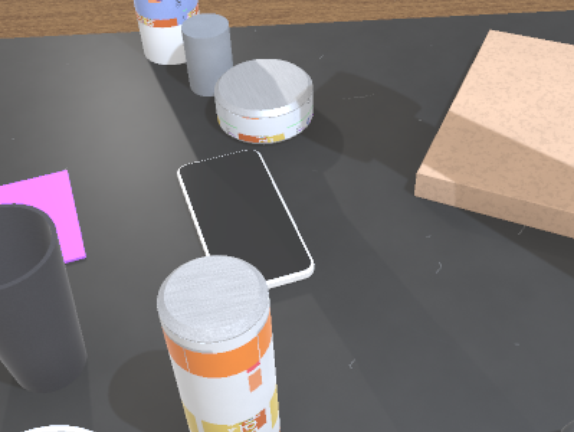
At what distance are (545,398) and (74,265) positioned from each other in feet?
1.11

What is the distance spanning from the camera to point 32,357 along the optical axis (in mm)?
426

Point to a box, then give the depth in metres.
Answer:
(556,140), 0.582 metres

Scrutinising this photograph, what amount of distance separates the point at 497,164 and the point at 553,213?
5.8 centimetres

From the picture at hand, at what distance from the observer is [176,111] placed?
67.0cm

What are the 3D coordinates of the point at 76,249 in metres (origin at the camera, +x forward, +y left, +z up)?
(0.546, 0.158, -0.025)

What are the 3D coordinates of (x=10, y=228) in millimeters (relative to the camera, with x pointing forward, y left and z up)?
(430, 163, -7)

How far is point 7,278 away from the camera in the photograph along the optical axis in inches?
17.70

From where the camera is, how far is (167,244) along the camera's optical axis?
55.0cm

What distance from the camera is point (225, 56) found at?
0.67 meters

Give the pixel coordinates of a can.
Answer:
(223, 359)

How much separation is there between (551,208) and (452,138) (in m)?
0.10

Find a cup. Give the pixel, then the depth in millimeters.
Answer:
(23, 306), 391 millimeters

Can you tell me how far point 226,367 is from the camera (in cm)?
33.9

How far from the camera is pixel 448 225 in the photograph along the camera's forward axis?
55.4 cm

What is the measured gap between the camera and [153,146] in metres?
0.64
